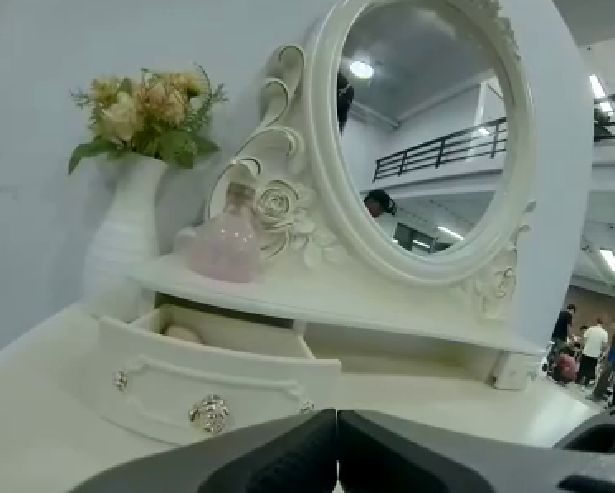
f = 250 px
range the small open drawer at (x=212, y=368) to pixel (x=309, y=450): 0.092m
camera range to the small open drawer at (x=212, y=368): 0.137m
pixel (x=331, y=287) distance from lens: 0.370m
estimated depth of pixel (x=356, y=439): 0.074m
